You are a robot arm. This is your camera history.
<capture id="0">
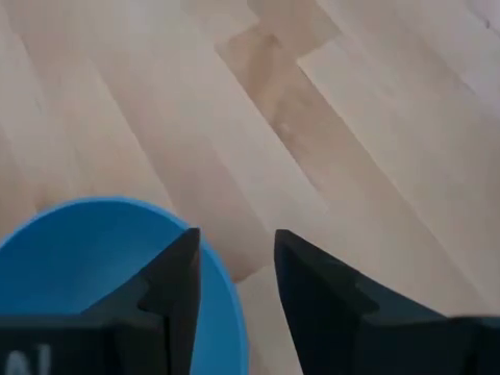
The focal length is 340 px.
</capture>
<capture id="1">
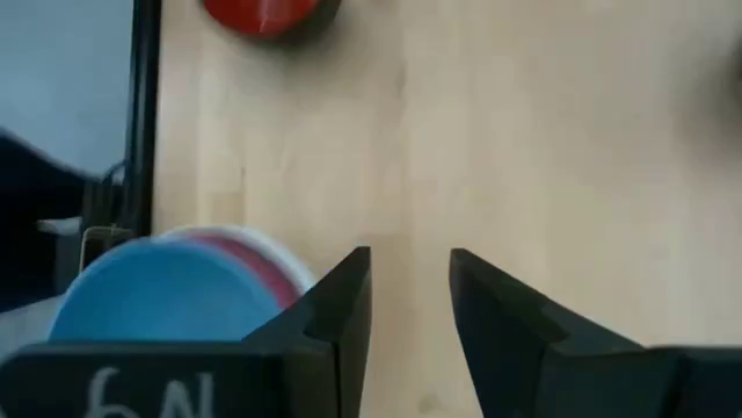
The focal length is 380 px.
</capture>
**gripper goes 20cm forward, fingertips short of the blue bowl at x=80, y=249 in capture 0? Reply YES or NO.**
NO

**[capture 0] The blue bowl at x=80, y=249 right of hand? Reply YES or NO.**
NO

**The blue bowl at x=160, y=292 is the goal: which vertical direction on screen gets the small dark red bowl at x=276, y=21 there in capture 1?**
down

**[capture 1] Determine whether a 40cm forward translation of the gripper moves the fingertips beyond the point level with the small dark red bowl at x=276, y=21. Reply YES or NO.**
YES

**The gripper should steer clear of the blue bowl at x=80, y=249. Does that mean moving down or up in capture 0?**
up

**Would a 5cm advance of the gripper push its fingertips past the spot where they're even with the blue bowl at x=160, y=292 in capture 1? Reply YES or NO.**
NO

